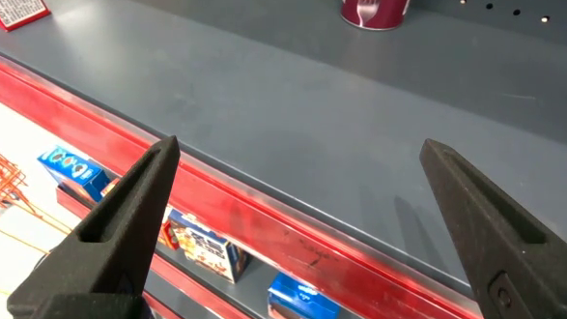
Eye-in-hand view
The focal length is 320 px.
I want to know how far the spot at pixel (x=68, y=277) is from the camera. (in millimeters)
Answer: 65mm, roughly.
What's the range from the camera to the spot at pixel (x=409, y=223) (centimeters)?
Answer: The spot at pixel (x=409, y=223) sits about 17cm away.
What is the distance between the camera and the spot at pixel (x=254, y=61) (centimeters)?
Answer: The spot at pixel (x=254, y=61) sits about 27cm away.
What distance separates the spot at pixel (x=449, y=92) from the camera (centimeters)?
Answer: Its depth is about 25cm.
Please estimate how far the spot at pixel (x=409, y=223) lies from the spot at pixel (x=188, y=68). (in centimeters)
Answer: ~20cm
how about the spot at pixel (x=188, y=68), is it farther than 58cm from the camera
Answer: No.
